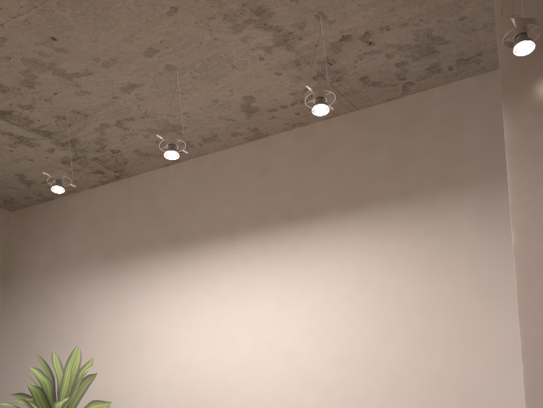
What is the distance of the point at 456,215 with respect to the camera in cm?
344

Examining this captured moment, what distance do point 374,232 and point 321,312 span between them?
0.50 metres

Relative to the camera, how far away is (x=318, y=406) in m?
3.51

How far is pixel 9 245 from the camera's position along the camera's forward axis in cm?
541

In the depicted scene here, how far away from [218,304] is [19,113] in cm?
157

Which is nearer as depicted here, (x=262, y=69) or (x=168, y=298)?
(x=262, y=69)

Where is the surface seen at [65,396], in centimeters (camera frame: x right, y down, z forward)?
(-109, 101, 357)

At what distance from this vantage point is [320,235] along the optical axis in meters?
3.84

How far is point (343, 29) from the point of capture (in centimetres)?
329

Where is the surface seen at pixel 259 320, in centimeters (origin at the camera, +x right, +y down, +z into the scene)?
(-7, 65, 389)

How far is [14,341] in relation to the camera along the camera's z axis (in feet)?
16.5

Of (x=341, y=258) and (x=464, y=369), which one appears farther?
(x=341, y=258)

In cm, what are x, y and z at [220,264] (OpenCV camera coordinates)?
(-31, 36, 417)

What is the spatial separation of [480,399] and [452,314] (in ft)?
1.38

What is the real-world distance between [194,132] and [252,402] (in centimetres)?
162

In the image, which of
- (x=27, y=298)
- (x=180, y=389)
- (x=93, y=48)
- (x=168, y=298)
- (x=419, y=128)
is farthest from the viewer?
(x=27, y=298)

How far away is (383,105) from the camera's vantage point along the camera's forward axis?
12.7 feet

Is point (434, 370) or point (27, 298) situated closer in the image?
point (434, 370)

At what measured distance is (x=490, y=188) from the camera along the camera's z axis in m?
3.40

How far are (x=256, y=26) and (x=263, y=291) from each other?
1444 millimetres

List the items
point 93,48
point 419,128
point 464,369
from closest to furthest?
point 464,369 < point 93,48 < point 419,128

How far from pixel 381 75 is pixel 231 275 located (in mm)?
1394

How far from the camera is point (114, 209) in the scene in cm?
485
